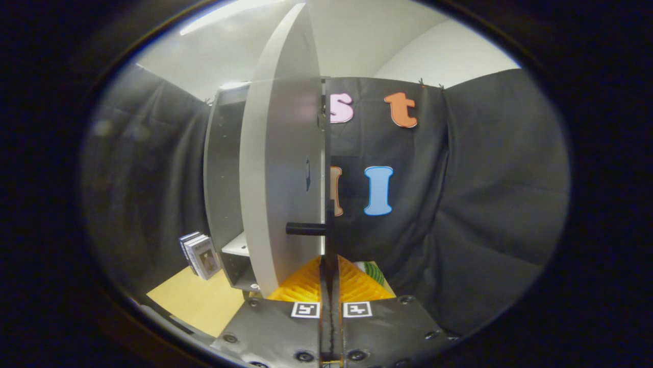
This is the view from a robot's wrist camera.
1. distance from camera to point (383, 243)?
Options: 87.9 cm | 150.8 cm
87.9 cm
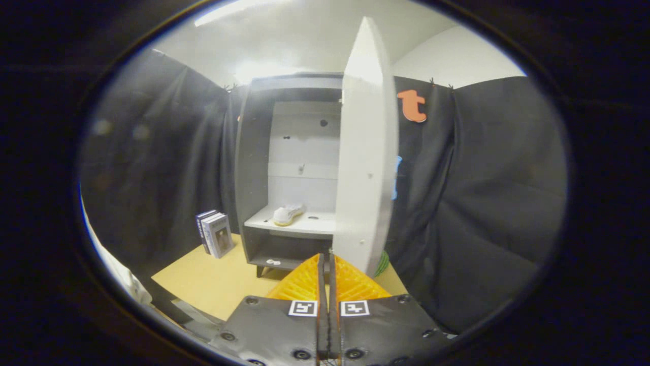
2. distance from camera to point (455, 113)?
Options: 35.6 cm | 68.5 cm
68.5 cm
